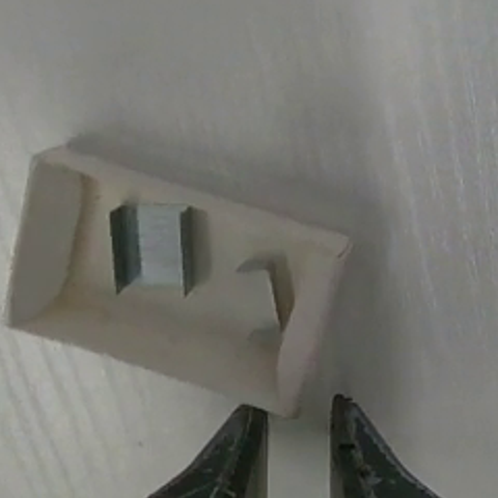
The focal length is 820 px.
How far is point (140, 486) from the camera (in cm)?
16.0
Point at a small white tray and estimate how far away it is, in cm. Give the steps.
Position in the image: (177, 285)
Edges: (19, 230), (322, 328)
Apparent span = √((322 − 19)² + (328 − 230)²) = 318 px
True span ≈ 5.4 cm
Depth = focal length × true span ÷ apparent span = 820 × 5.4 ÷ 318 = 13.9 cm
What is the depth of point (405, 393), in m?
0.15
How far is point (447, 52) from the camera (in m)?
0.13
